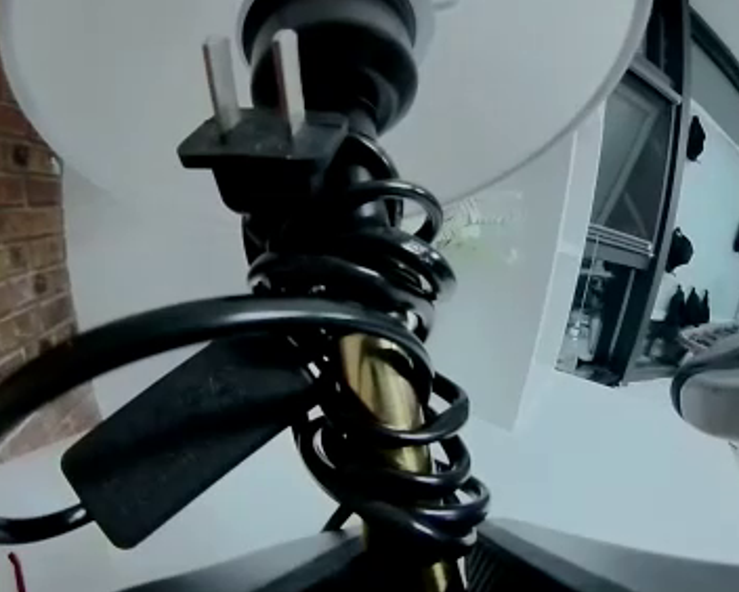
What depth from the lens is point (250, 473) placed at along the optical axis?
0.900ft

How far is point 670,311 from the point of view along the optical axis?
1.36 meters

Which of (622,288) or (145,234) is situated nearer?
(145,234)

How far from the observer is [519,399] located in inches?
13.87

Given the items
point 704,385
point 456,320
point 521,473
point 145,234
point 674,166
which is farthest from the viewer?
point 674,166

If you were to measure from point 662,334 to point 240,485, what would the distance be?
2217 millimetres

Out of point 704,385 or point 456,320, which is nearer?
point 704,385

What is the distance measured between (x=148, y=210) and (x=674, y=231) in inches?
85.40

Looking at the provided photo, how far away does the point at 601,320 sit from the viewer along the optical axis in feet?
4.75

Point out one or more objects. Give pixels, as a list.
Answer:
- black cord [378, 267]

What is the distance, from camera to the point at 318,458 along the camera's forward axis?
85mm

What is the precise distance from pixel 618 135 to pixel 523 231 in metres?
1.55

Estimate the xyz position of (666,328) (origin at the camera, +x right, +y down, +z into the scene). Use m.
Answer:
(1.747, 0.119, 1.392)

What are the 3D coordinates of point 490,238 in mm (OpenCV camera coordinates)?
(140, -72, 361)

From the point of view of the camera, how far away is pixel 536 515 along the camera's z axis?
0.23 m

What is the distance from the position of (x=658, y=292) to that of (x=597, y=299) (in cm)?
32.5

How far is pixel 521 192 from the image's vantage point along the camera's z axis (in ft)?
1.09

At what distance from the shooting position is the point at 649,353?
1532mm
